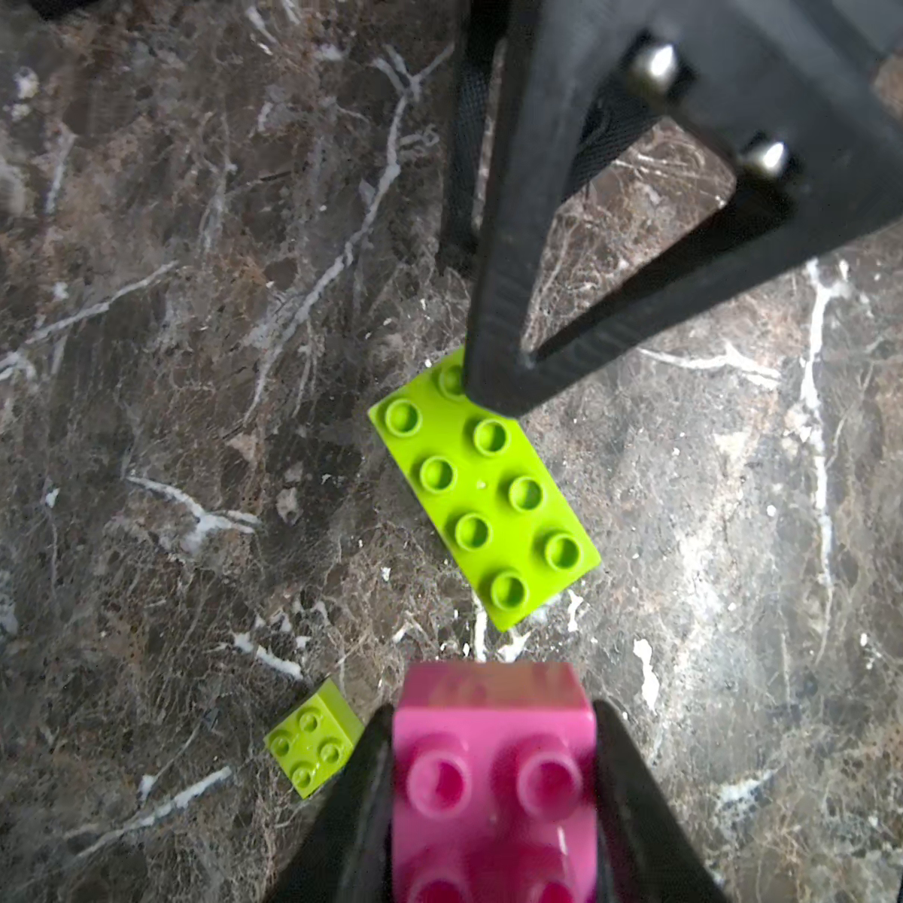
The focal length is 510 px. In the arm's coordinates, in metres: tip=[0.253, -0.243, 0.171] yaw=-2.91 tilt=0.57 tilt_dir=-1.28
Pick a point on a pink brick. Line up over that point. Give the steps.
Pink brick: pixel (492, 832)
Where the gripper would land: (483, 725)
Error right in the image ≈ 0.003 m
Error up in the image ≈ -0.007 m
Image right, in the arm's axes = (cos(yaw), sin(yaw)) = (cos(-2.91), sin(-2.91)) = (-0.973, -0.230)
Image up, in the arm's axes = (-sin(yaw), cos(yaw)) = (0.230, -0.973)
Move = error right * image right + error up * image up = 0.003 * (-0.973, -0.230) + (-0.007) * (0.230, -0.973) = (-0.005, 0.006) m
Goal = tip + move = (0.253, -0.243) + (-0.005, 0.006) = (0.248, -0.237) m
Length of the move = sqrt((-0.005)^2 + 0.006^2) = 0.008 m
Lined up already (within 0.02 m)? 0.008 < 0.02, so yes
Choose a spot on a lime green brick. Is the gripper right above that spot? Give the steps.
Lime green brick: pixel (482, 484)
Where the gripper would land: (483, 725)
Error right in the image ≈ 0.000 m
Error up in the image ≈ 0.042 m
Image right, in the arm's axes = (cos(yaw), sin(yaw)) = (cos(-2.91), sin(-2.91)) = (-0.973, -0.230)
Image up, in the arm's axes = (-sin(yaw), cos(yaw)) = (0.230, -0.973)
Move = error right * image right + error up * image up = 0.000 * (-0.973, -0.230) + 0.042 * (0.230, -0.973) = (0.010, -0.041) m
Goal = tip + move = (0.253, -0.243) + (0.010, -0.041) = (0.263, -0.284) m
Length of the move = sqrt(0.010^2 + (-0.041)^2) = 0.042 m
Lined up (within 0.02 m)? 0.042 >= 0.02, so no
